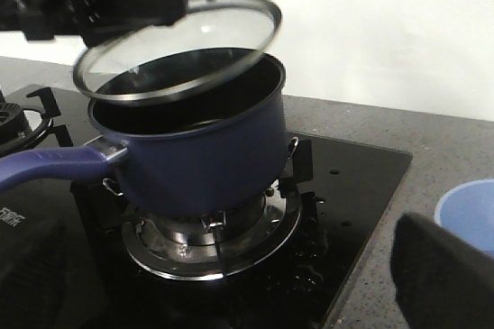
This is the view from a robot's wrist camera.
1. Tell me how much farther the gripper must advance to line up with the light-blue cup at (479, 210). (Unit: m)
0.145 metres
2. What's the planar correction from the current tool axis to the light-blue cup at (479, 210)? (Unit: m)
0.157 metres to the right and 0.076 metres down
